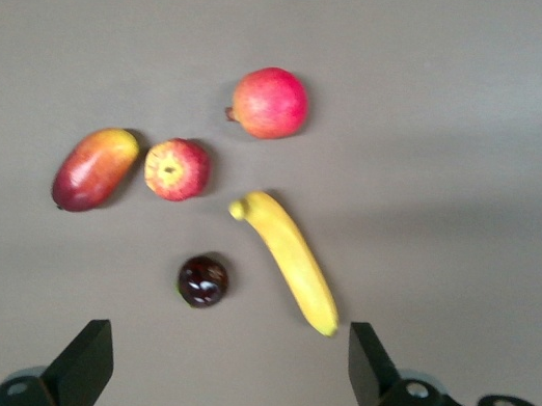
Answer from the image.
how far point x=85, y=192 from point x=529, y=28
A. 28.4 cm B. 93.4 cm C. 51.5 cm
C
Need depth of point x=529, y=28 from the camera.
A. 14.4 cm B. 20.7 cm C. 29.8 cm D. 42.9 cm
D
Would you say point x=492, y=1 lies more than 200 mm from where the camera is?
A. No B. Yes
B
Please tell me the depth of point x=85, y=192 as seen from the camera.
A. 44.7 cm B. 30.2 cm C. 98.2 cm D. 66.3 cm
A
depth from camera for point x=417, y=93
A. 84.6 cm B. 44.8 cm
B
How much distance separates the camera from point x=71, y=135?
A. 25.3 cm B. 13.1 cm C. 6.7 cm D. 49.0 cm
D
